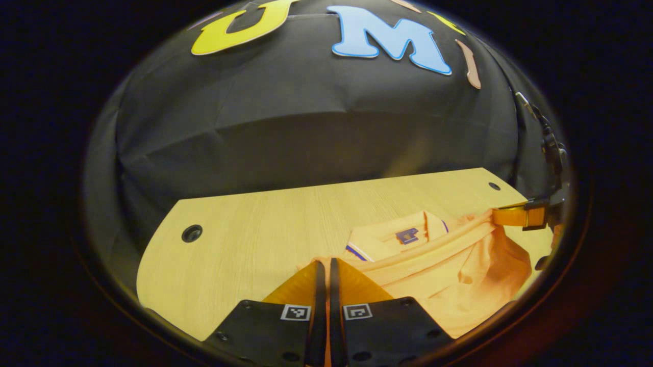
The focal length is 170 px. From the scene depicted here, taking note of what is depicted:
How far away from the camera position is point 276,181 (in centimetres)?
38.8

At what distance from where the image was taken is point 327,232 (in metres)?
0.260

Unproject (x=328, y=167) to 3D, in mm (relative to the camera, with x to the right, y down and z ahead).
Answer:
(5, -54, 384)

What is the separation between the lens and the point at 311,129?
1.068 ft

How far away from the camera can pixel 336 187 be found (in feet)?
1.242

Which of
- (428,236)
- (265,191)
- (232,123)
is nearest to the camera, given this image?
(428,236)

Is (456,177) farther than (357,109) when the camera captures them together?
Yes

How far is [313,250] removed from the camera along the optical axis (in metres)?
0.227

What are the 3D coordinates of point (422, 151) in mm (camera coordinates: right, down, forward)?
(266, -115, 386)

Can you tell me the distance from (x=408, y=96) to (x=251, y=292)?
52.3cm

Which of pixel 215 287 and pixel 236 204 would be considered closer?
pixel 215 287

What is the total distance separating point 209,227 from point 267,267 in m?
0.173

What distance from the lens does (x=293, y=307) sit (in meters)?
0.061

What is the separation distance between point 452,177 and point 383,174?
251mm

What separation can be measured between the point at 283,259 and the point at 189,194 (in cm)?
40.4

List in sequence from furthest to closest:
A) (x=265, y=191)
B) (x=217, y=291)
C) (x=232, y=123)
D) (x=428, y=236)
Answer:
(x=265, y=191)
(x=232, y=123)
(x=428, y=236)
(x=217, y=291)

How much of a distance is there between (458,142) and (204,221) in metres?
0.749

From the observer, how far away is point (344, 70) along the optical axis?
253mm

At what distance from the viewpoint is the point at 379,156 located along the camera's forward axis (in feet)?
1.256

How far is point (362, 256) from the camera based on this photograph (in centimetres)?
20.9

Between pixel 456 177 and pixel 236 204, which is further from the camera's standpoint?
pixel 456 177

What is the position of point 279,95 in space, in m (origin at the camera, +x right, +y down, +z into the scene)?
(-0.094, -0.212, 0.272)

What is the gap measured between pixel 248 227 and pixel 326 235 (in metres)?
0.144
